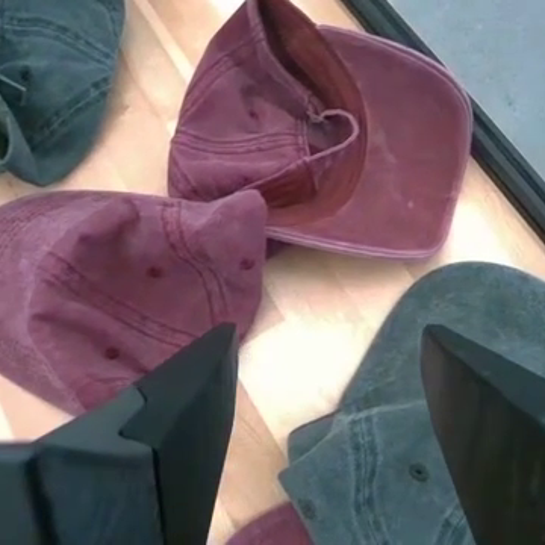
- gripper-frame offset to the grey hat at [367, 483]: 0.03 metres right; 0.13 metres down; 0.09 metres forward
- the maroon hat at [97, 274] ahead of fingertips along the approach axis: 0.17 metres
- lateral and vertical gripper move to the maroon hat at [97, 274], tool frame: 0.12 metres left; 0.05 metres down
